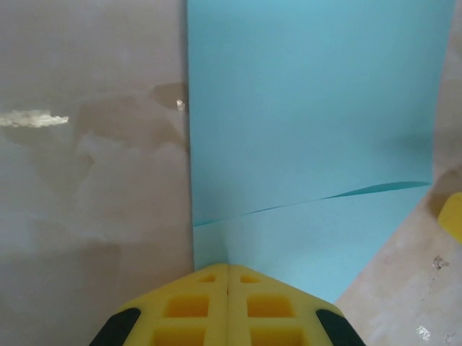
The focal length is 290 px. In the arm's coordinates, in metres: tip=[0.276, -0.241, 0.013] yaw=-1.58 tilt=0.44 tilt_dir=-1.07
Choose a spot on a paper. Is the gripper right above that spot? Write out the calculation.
Paper: at (313, 94)
Spot straight below the gripper: (227, 276)
Offset right in the image ≈ 0.029 m
Offset up in the image ≈ 0.059 m
Image right, in the arm's axes = (cos(yaw), sin(yaw)) = (cos(-1.58), sin(-1.58)) = (-0.009, -1.000)
Image up, in the arm's axes = (-sin(yaw), cos(yaw)) = (1.000, -0.009)
Move = offset right × image right + offset up × image up = 0.029 × (-0.009, -1.000) + 0.059 × (1.000, -0.009) = (0.059, -0.030) m
Target = tip + move = (0.276, -0.241) + (0.059, -0.030) = (0.335, -0.271) m
Length of the move = √(0.059² + (-0.030)²) = 0.066 m
Lined up (within 0.02 m)? 0.066 ≥ 0.02, so no
